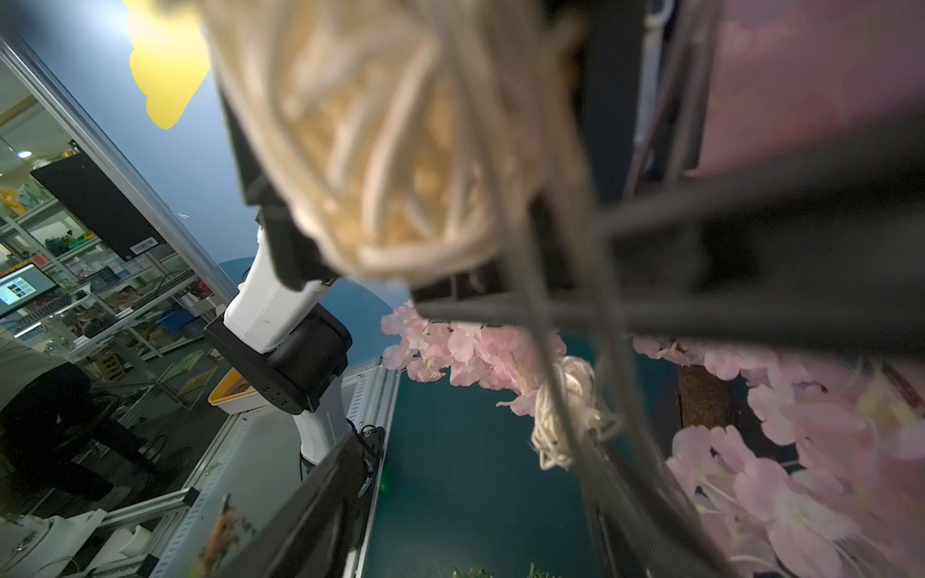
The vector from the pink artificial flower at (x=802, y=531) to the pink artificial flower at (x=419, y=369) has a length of 27.7 cm.
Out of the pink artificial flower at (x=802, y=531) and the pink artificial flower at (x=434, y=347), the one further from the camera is the pink artificial flower at (x=434, y=347).
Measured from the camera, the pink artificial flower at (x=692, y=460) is 17.5 cm away.
